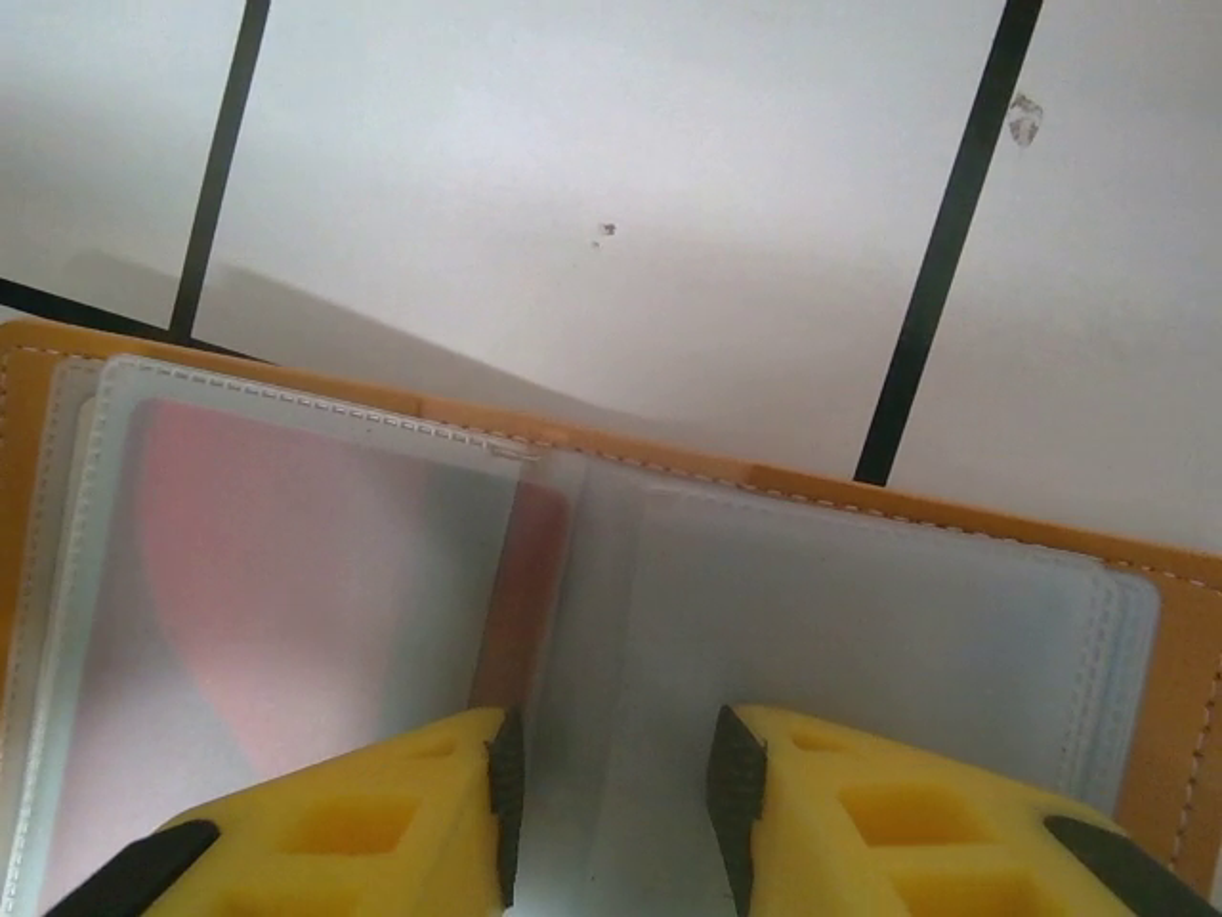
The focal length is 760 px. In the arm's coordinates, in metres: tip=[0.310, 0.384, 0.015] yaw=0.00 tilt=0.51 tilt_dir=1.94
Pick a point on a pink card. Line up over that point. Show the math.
Pink card: pixel (289, 575)
Where the gripper would land: (627, 745)
Error right in the image ≈ -0.042 m
Error up in the image ≈ 0.021 m
Image right, in the arm's axes = (cos(yaw), sin(yaw)) = (cos(0.00), sin(0.00)) = (1.000, 0.000)
Image up, in the arm's axes = (-sin(yaw), cos(yaw)) = (0.000, 1.000)
Move = error right * image right + error up * image up = -0.042 * (1.000, 0.000) + 0.021 * (0.000, 1.000) = (-0.042, 0.021) m
Target = tip + move = (0.310, 0.384) + (-0.042, 0.021) = (0.268, 0.405) m
Distance to move = sqrt((-0.042)^2 + 0.021^2) = 0.047 m
Lined up before the move (within 0.02 m)? 0.047 >= 0.02, so no
